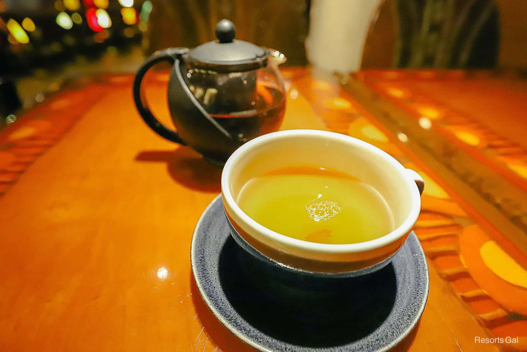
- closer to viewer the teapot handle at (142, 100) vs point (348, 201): point (348, 201)
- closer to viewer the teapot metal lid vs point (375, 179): point (375, 179)
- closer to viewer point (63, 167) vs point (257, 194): point (257, 194)
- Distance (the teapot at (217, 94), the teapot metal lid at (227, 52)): 4 centimeters
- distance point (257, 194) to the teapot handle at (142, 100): 17 centimeters
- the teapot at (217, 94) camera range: 33 centimeters
